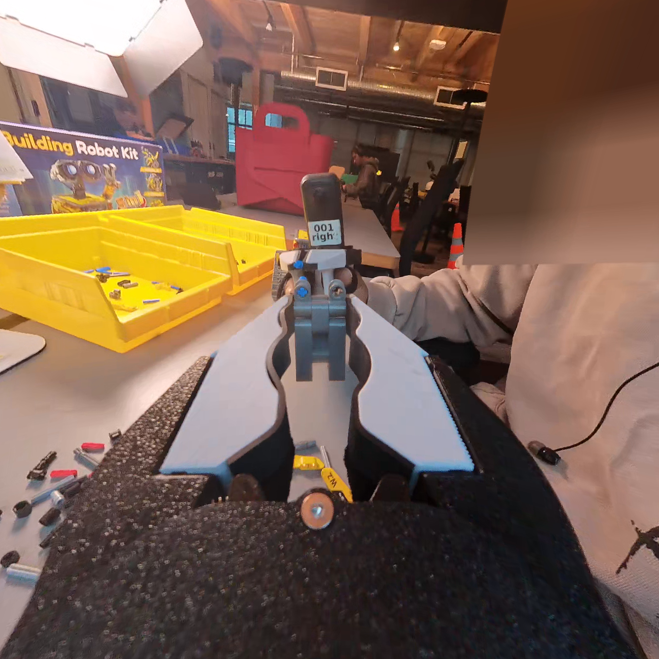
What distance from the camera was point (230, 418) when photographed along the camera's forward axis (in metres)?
0.07

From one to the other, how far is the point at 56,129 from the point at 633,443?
2.686 feet

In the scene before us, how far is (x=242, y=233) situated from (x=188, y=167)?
2.96m

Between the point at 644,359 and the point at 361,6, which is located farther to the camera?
the point at 361,6

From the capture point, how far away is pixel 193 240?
0.47 metres

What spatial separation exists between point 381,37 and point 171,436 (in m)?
6.92

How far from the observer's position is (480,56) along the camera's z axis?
475.5cm

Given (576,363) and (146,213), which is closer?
(576,363)

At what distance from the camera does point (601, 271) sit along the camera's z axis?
23.6cm

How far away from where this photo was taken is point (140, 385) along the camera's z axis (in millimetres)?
303

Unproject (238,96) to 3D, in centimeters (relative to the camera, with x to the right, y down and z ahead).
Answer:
(-130.4, -330.6, 403.7)

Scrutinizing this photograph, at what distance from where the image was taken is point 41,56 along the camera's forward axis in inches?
18.46

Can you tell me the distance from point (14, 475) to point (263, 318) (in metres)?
0.25

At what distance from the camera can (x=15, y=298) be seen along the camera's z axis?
0.36 metres

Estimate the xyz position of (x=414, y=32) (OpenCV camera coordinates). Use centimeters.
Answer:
(134.2, -473.8, 459.3)

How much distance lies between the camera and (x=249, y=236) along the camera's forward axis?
2.213 feet

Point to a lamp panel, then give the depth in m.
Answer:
(95, 19), 0.473 m

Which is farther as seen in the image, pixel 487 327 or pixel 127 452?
pixel 487 327
